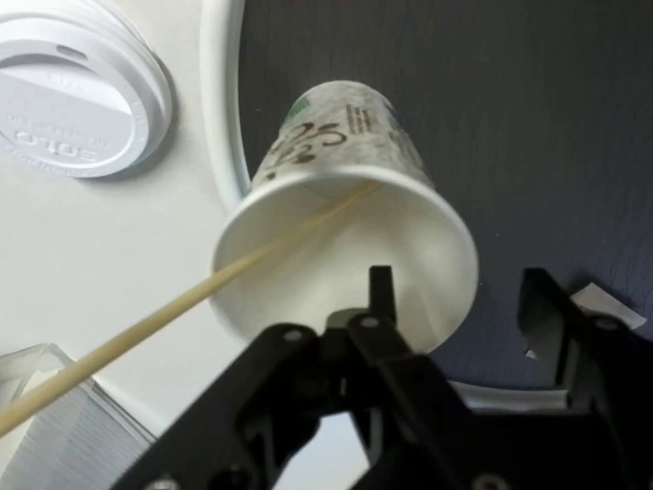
Q1. Say whether the spot at (557, 289) is located less than 4 inches from the camera that shot this. True or false?
A1. false

Q2. Depth check: is the spot at (605, 393) in front of the spot at (61, 142) from the camera's point of view? True or false?
A2. true

Q3. The spot at (190, 67) and the spot at (577, 374): which one is nearer to the camera? Answer in a sentence.
A3. In the depth comparison of the spot at (190, 67) and the spot at (577, 374), the closer one is the spot at (577, 374).

Q4. i need the depth for the spot at (640, 110)
Roughly is fine. Answer in a sentence.
A4. Seen from the camera, the spot at (640, 110) lies at a depth of 10 inches.

